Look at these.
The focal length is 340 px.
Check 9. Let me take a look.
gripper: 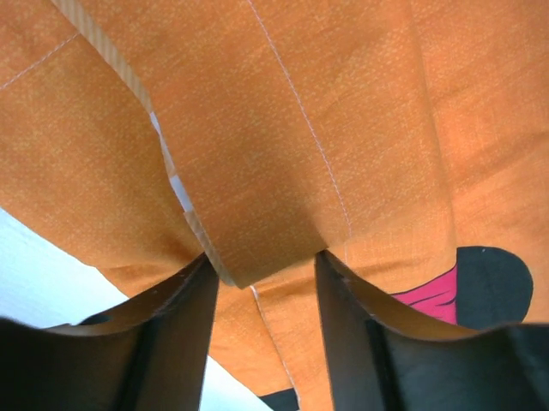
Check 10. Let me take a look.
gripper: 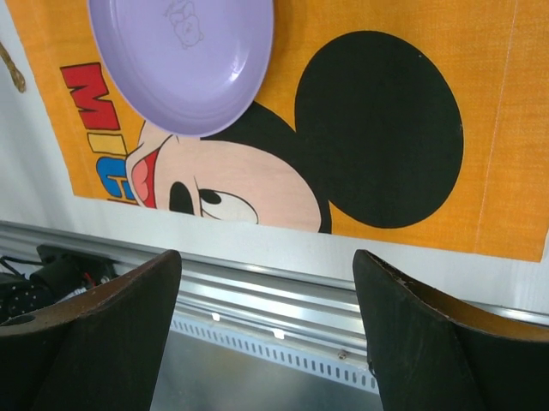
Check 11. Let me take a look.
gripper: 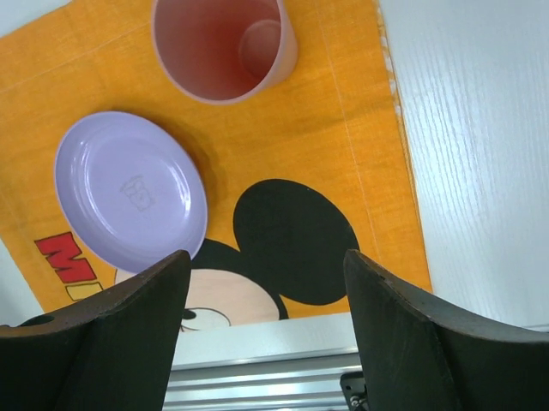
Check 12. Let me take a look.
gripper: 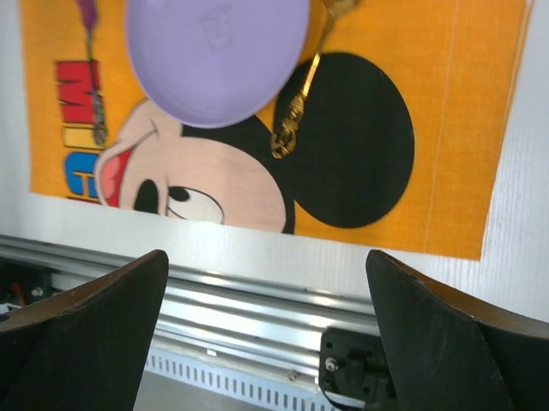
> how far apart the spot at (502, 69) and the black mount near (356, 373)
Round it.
Best guess: 12 inches.
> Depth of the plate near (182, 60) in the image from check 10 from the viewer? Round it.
Approximately 13 inches.
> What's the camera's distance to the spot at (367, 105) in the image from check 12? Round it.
It's 12 inches away.
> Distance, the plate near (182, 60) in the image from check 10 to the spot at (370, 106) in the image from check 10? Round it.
Straight line: 7 inches.
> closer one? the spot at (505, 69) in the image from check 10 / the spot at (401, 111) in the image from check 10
The spot at (505, 69) in the image from check 10, it seems.
